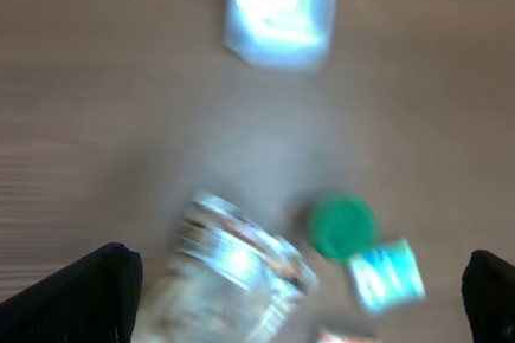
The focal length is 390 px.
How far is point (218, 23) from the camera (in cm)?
46.8
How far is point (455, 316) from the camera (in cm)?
47.9
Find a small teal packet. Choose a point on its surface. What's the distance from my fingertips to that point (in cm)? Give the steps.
Where the fingertips would meet: at (294, 267), depth ~ 9.5 cm
Small teal packet: at (387, 279), depth ~ 43.3 cm
Ahead = object depth - fingertip depth = 43.3 - 9.5 = 33.8 cm
Right of the fingertips ~ 10.2 cm
Down from the fingertips ~ 13.4 cm
Distance = sqrt(ahead**2 + right**2 + down**2) = sqrt(33.8**2 + 10.2**2 + 13.4**2) = 37.8 cm
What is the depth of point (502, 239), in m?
0.52
